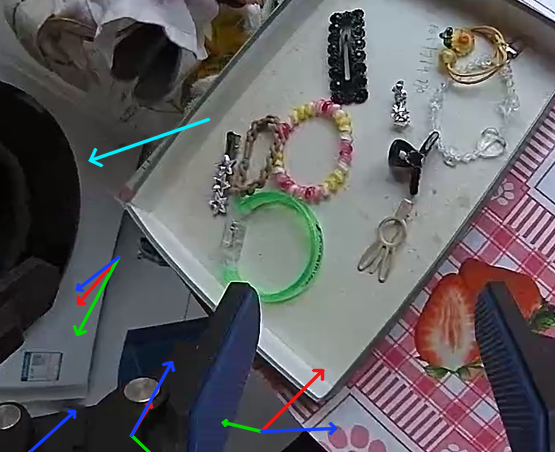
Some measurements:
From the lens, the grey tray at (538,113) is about 26.8 centimetres away.
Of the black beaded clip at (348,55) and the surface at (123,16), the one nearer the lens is the black beaded clip at (348,55).
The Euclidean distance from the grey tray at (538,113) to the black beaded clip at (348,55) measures 15.0 centimetres.
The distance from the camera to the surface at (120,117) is 115.8 centimetres.
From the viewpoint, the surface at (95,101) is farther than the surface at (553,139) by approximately 66.6 centimetres.
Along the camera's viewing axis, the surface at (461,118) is 31.5 centimetres out.
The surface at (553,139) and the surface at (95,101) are 90.1 centimetres apart.
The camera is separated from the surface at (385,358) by 31.4 centimetres.
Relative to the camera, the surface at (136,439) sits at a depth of 7.6 centimetres.
